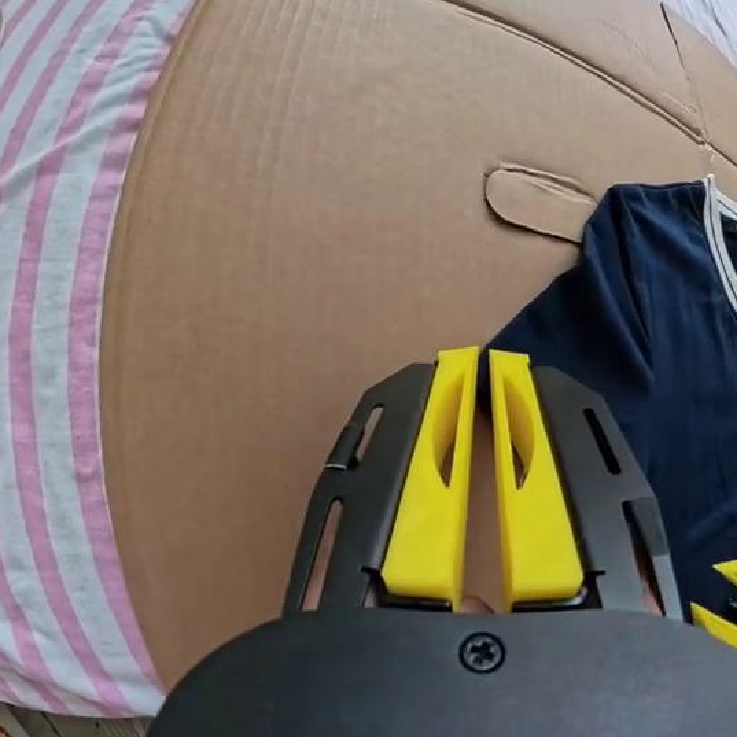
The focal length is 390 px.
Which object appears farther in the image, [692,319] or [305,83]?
[692,319]

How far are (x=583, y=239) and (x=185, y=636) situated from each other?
0.45m

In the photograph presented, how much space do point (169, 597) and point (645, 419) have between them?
1.387 ft

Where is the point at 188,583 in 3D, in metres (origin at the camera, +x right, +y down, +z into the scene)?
(-0.125, 0.138, 0.224)

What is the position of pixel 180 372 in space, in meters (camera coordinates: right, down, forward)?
(-0.116, 0.003, 0.229)

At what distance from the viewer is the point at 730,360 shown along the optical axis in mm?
352

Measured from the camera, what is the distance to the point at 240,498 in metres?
0.23

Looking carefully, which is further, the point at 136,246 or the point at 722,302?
the point at 722,302

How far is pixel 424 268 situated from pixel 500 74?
0.22m

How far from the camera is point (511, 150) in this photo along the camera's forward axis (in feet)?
0.94

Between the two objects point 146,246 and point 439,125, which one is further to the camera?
point 439,125

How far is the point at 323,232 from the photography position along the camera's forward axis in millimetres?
249

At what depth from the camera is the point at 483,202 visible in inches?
10.93

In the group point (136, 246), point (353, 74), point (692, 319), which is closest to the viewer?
point (136, 246)

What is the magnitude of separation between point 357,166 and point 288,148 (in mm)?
50

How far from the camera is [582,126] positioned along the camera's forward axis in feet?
1.01

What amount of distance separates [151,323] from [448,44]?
331 mm

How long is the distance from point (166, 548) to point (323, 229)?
22.9cm

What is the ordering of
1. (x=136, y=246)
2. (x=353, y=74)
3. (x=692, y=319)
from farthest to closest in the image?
(x=692, y=319) → (x=353, y=74) → (x=136, y=246)

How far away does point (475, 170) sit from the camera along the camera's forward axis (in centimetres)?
27.7

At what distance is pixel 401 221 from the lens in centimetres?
26.2

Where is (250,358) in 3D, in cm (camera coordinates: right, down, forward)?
(-7.3, -0.6, 23.9)

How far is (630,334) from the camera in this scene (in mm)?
300
